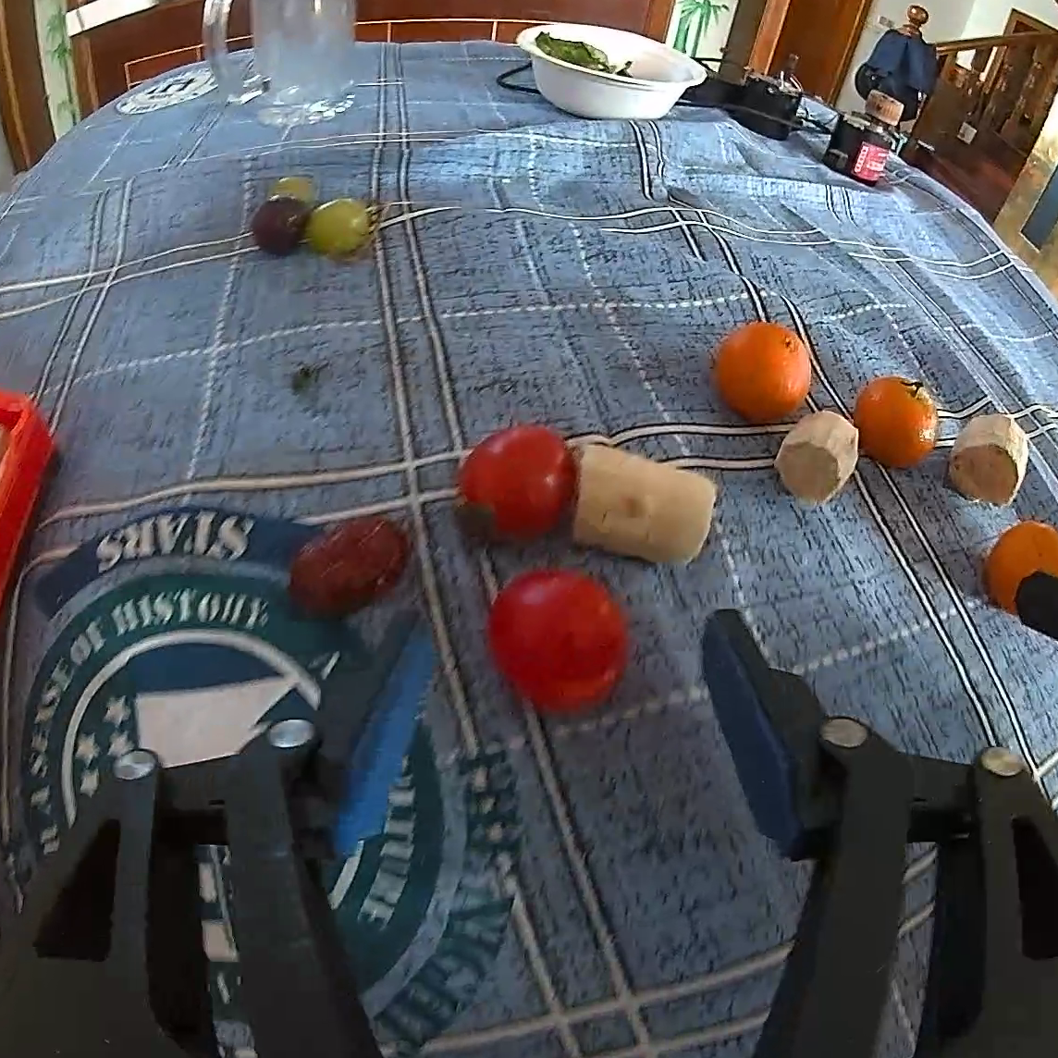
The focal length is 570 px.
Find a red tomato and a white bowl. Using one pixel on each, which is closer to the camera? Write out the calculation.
Red tomato: pixel (556, 628), depth ≈ 11.4 cm
White bowl: pixel (664, 73), depth ≈ 38.1 cm
Compare the depths: 11.4 < 38.1
Answer: red tomato
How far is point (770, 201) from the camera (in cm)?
32.3
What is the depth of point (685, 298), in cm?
23.3
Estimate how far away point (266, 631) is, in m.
0.125
